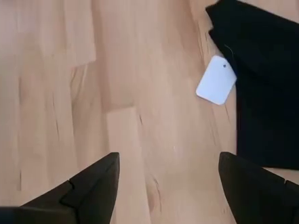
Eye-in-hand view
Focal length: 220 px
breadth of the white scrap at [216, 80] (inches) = 1.4
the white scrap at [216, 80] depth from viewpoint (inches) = 10.0
